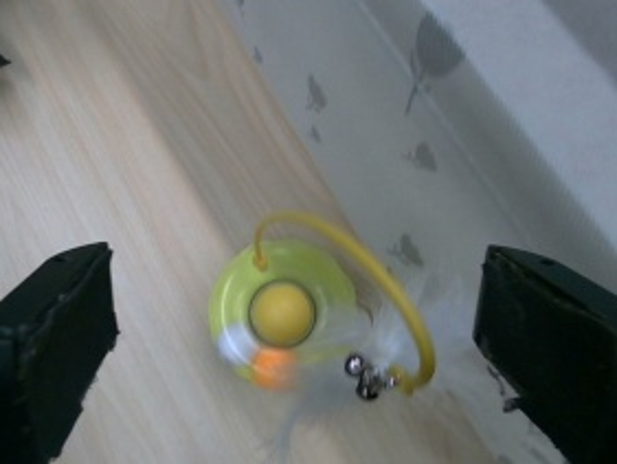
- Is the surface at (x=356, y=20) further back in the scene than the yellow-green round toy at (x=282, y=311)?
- No.
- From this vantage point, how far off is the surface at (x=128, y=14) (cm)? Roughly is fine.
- Approximately 37 cm.
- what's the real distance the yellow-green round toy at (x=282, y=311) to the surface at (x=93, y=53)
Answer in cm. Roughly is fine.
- Approximately 26 cm.
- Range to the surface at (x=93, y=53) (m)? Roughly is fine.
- Approximately 0.36 m.
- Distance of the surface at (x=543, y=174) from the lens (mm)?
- Approximately 138 mm.
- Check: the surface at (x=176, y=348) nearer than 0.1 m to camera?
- No.
